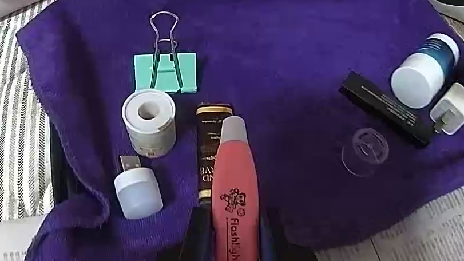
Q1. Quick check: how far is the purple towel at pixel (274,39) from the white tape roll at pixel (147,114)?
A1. Around 130 mm.

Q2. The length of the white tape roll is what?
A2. Around 40 mm.

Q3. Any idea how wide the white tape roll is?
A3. Around 27 mm.

